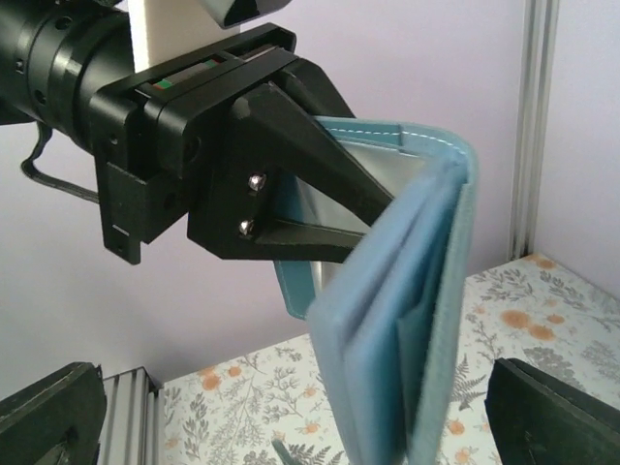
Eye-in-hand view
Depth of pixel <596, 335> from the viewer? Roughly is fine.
Around 60cm.
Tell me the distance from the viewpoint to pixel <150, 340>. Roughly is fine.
Around 67cm.
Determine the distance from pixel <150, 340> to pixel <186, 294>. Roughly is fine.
Around 11cm.
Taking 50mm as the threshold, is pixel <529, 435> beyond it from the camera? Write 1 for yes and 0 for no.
1
